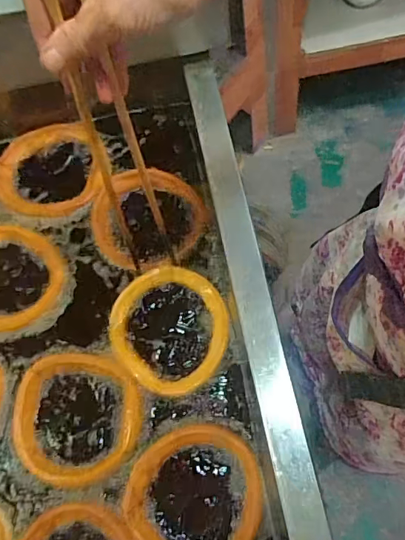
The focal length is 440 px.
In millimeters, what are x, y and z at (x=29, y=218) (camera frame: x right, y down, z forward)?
(-250, -69, 712)

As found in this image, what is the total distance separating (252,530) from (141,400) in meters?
0.21

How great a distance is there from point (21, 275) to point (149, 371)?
0.24 meters

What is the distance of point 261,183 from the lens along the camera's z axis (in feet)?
5.03

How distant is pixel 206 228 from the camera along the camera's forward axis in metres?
0.66

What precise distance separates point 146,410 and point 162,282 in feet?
0.57

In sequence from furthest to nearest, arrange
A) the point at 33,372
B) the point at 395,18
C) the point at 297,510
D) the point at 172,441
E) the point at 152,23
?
the point at 395,18 → the point at 33,372 → the point at 172,441 → the point at 297,510 → the point at 152,23

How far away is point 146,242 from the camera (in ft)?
2.18

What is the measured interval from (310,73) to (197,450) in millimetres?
1282

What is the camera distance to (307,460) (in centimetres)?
43.0

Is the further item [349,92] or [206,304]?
[349,92]

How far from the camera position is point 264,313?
49.6 cm

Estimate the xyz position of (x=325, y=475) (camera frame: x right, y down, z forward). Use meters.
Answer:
(0.334, 0.558, 1.104)

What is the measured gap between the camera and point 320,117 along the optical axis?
5.368 ft

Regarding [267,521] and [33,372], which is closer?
[267,521]

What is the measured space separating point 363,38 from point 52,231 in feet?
3.69

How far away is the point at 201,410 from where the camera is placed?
0.55 m

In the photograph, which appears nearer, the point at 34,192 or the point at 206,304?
the point at 206,304

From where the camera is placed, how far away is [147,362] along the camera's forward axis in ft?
1.93

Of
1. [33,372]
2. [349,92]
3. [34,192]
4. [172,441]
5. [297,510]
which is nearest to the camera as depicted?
[297,510]

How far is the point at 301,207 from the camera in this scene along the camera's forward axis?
1.51 meters

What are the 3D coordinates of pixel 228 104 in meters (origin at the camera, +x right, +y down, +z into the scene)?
(0.091, -0.481, 1.398)

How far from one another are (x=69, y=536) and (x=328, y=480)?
0.83m
